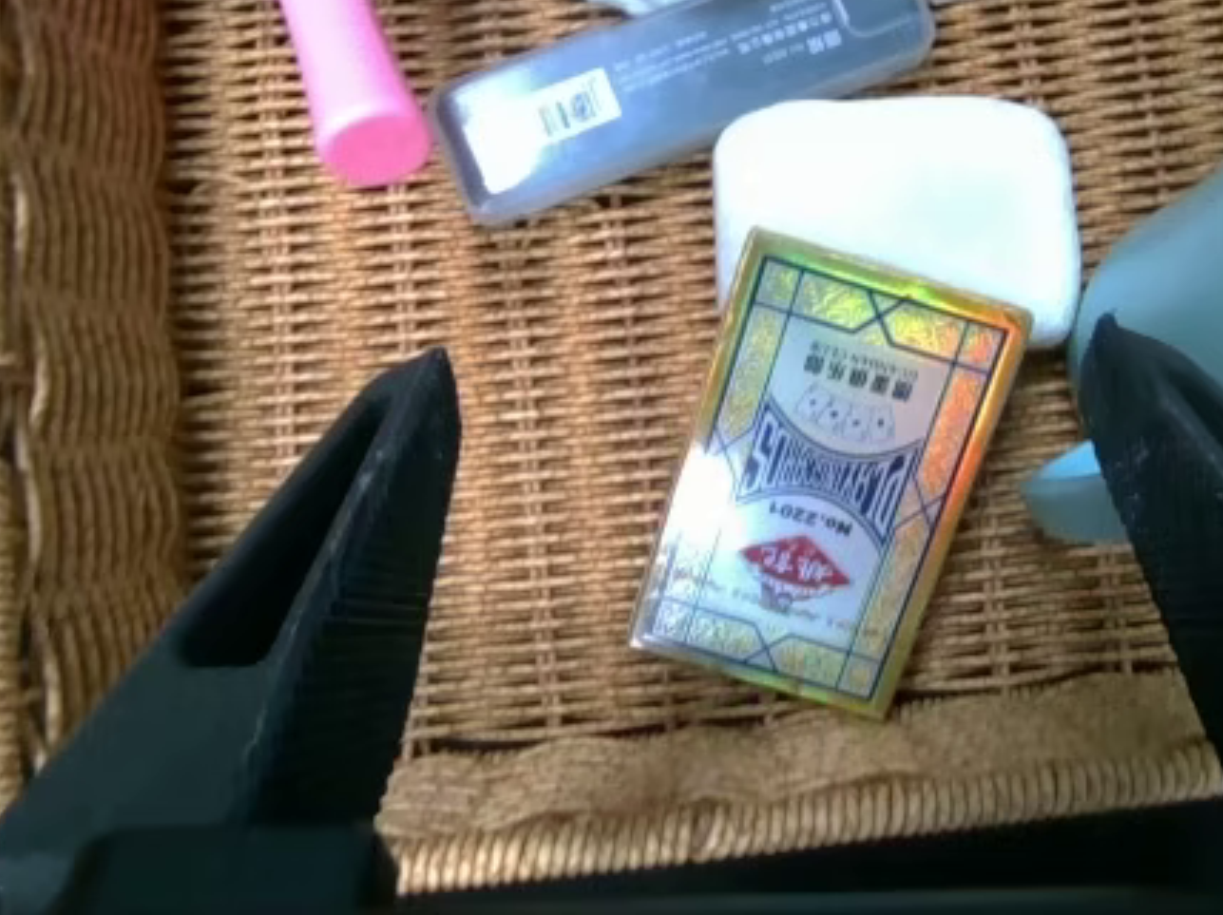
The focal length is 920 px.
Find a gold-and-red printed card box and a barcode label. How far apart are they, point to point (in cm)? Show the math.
Gold-and-red printed card box: at (833, 471), depth ≈ 21.1 cm
Barcode label: at (577, 106), depth ≈ 22.8 cm
Offset across the image ≈ 10.8 cm
Depth offset = 22.8 - 21.1 = 1.7 cm
Total distance = sqrt(offset across the image^2 + depth offset^2) = sqrt(10.8^2 + 1.7^2) = 10.9 cm
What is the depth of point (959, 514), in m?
0.210
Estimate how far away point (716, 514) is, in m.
0.213
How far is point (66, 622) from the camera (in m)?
0.184
